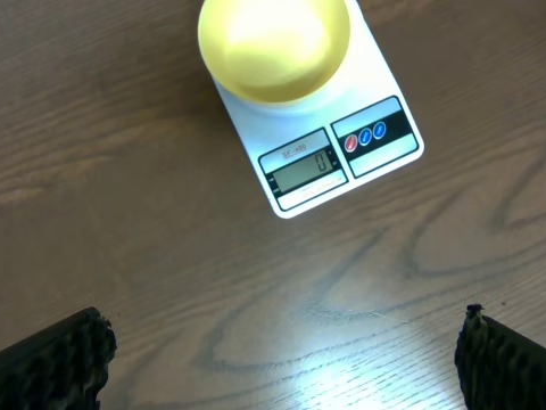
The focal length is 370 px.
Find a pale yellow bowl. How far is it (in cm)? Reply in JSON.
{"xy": [274, 41], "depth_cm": 32.1}
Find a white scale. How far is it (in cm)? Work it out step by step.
Pixel: (324, 144)
Edge pixels: (245, 145), (392, 74)
Apparent size = √((392 − 245)² + (145 − 74)²) = 163 px
Physical size ≈ 15.0 cm
Distance = focal length × physical size ÷ apparent size = 370 × 15.0 ÷ 163 = 34.0 cm
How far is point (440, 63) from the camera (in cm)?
36.2
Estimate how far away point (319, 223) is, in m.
0.35
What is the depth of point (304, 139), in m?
0.34
